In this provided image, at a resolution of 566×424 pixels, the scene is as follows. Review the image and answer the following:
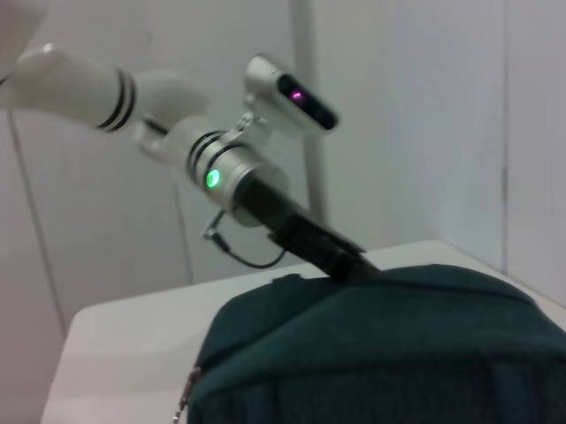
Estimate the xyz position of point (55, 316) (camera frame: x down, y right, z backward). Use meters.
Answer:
(0.278, -0.633, -1.464)

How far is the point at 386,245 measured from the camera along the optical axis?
43.94 inches

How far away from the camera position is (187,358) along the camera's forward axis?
0.63m

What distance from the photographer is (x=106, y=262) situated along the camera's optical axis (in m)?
1.45

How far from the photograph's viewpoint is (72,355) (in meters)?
0.66

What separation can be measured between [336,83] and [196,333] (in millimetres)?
726

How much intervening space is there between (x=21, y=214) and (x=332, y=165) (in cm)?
79.8

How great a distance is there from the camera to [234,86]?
4.427ft

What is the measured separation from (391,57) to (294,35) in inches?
17.41

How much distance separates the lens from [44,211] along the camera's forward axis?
4.540 ft

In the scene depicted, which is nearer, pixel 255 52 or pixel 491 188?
pixel 491 188

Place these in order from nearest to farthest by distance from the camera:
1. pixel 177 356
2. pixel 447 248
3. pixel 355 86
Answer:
pixel 177 356 < pixel 447 248 < pixel 355 86

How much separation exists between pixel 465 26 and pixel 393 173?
34.8 cm

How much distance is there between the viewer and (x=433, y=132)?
33.55 inches

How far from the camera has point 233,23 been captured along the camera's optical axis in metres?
1.30

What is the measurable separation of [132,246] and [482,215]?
38.45 inches

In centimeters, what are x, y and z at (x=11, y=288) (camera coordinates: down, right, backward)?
(19.6, -73.3, -142.5)

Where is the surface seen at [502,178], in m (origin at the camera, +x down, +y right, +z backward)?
(-0.047, 0.282, -0.712)

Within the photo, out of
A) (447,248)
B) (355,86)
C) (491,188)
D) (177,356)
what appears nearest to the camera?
(177,356)

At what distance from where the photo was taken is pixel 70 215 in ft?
4.59

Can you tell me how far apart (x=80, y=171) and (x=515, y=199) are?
1069mm

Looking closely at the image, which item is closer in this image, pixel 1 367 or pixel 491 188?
pixel 491 188

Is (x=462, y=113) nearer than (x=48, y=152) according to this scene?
Yes
